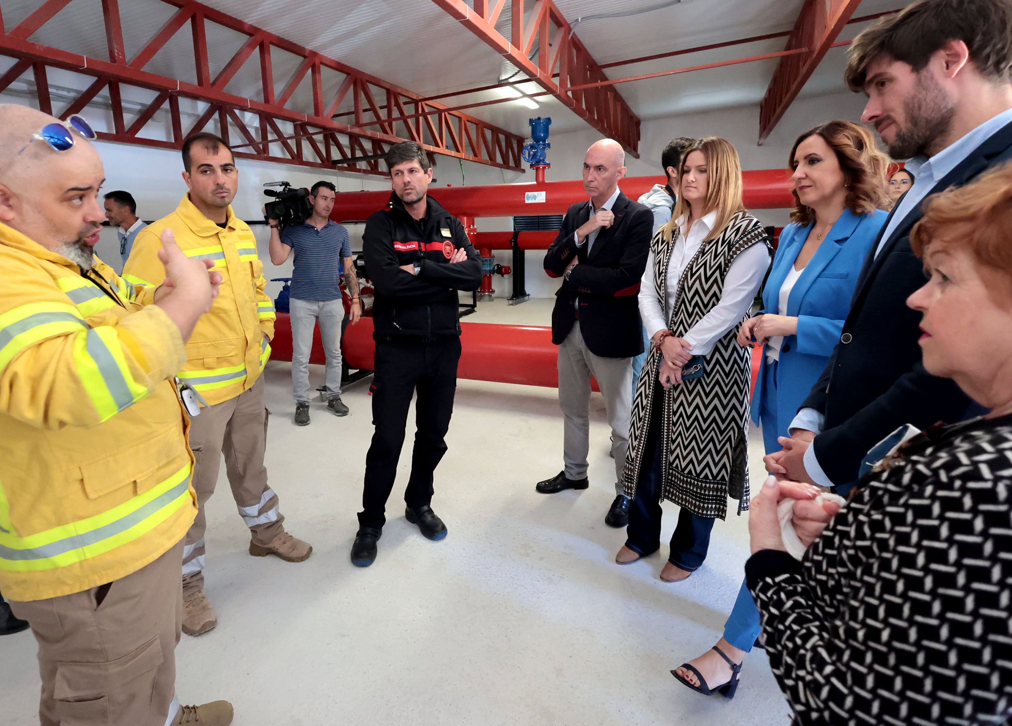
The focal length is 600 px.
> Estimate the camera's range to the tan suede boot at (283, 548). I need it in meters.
2.43 metres
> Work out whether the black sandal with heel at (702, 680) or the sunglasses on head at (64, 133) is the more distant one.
the black sandal with heel
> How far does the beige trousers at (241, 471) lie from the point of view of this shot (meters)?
2.31 metres
